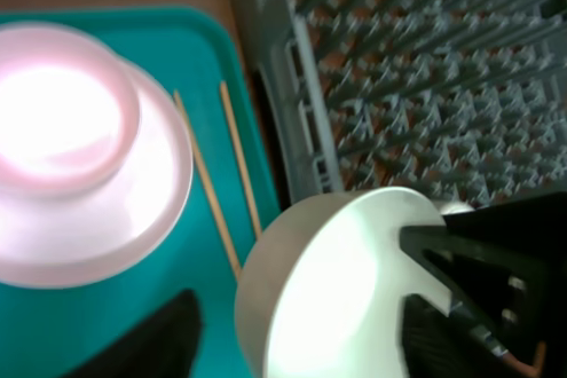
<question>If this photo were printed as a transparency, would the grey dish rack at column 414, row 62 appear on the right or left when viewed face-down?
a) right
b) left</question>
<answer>b)</answer>
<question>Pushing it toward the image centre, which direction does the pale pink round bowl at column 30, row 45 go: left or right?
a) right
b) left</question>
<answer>a)</answer>
